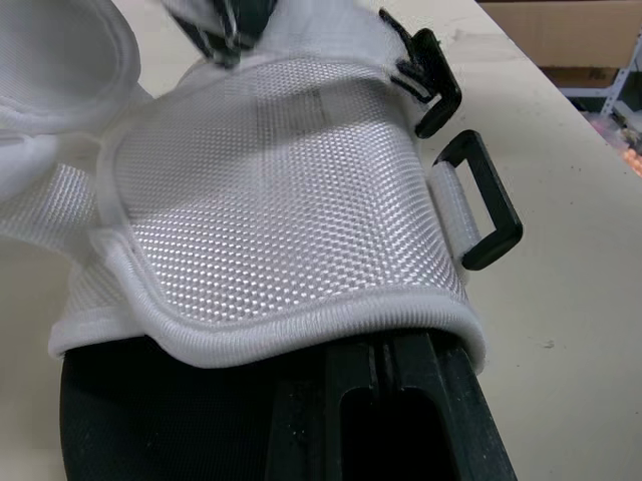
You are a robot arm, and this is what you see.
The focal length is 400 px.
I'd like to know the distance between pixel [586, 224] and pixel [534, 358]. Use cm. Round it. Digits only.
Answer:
7
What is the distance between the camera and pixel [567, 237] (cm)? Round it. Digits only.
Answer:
16
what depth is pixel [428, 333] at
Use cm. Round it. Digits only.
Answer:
7
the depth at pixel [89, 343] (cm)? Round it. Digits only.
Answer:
10
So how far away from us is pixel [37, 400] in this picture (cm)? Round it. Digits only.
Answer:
12
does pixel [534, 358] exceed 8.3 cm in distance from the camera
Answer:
yep
